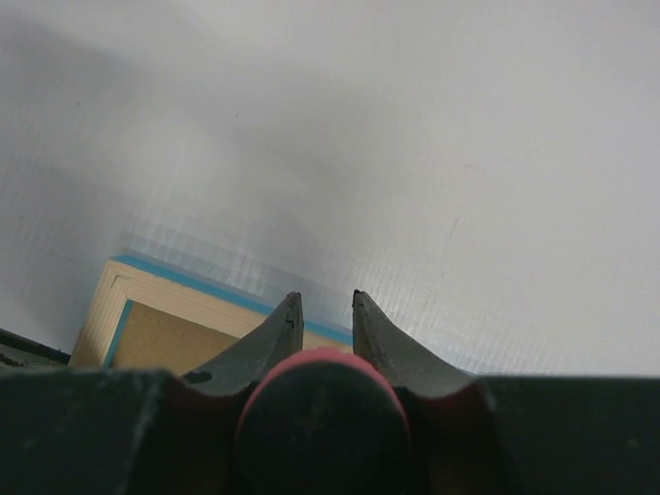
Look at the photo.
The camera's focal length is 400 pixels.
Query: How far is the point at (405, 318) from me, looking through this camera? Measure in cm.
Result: 20.9 cm.
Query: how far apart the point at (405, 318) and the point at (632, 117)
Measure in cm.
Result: 16.3 cm.
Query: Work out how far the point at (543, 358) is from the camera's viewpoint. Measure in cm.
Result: 21.7 cm.
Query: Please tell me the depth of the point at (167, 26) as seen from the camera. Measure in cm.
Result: 19.3 cm.
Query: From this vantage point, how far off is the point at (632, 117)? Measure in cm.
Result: 21.3 cm.
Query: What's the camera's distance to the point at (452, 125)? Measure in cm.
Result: 20.6 cm.
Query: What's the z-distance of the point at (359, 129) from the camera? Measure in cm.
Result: 20.2 cm.
